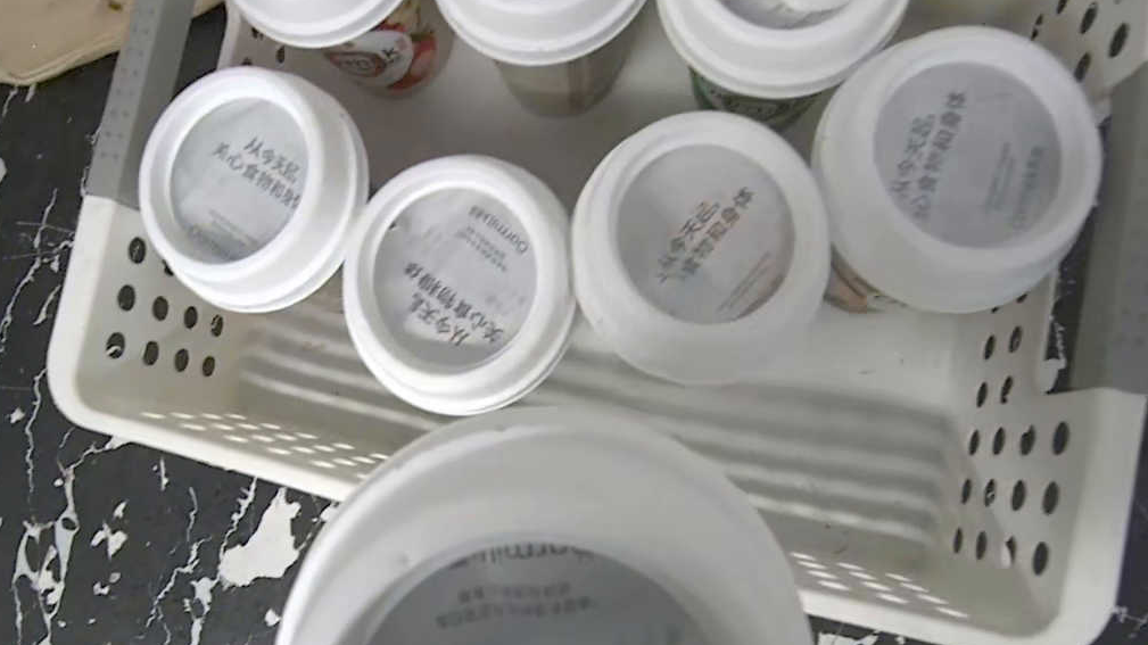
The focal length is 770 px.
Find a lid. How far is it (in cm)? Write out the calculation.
Location: (701, 209)
Edge pixels: (700, 112), (700, 382)
Span in the image = 382 - 112 = 270 px
Real span ≈ 7.0 cm
Distance = focal length × real span / span in the image = 770 × 7.0 / 270 = 20.0 cm
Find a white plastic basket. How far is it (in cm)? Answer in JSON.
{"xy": [935, 480], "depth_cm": 26.4}
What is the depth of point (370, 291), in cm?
22.2
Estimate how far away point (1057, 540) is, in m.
0.189
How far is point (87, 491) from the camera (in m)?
0.318
